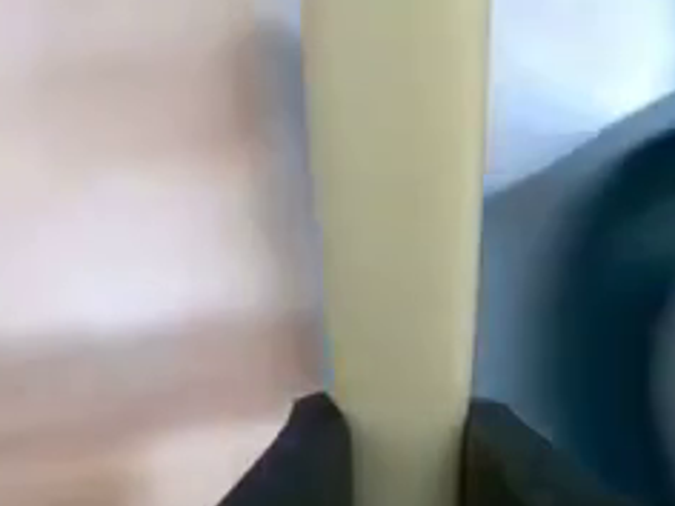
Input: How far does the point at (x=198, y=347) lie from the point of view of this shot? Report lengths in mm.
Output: around 295 mm
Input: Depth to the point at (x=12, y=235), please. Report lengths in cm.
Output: around 28.5 cm
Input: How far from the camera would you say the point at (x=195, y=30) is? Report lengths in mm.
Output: around 323 mm
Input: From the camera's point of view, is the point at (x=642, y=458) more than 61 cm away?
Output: no
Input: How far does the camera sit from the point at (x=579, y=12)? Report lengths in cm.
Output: around 37.2 cm
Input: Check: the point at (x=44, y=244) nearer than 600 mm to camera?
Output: yes
